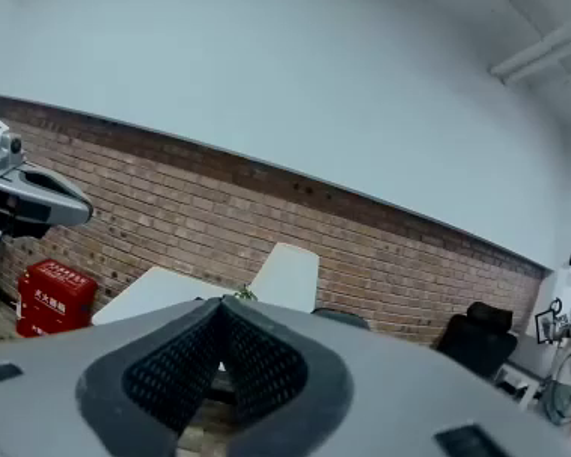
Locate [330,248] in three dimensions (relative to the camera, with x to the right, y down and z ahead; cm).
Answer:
(51.8, 22.8, 271.3)

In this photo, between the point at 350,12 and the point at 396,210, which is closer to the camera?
the point at 350,12

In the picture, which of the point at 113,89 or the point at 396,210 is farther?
the point at 396,210

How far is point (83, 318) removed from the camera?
202.7 centimetres

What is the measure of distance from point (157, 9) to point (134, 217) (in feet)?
8.013

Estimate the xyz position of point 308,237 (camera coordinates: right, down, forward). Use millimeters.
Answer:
(254, 103, 2644)

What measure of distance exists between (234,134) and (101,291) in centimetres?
247.5

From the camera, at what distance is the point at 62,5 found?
1.079 meters

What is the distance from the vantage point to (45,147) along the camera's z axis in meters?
1.790

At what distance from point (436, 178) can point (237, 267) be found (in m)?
2.529

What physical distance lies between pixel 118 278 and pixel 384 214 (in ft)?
10.749

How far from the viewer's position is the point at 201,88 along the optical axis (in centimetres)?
187.6

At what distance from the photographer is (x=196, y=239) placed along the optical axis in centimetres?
238.9

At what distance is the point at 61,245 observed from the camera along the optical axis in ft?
6.634

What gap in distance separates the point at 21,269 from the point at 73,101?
2532mm

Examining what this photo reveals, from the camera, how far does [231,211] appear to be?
7.974 ft

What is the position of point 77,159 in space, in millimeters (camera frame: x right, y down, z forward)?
(-2506, -754, 1938)

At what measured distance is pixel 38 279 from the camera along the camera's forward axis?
170.9 cm

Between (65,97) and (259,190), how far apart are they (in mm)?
2647

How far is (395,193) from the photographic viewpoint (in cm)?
251.7
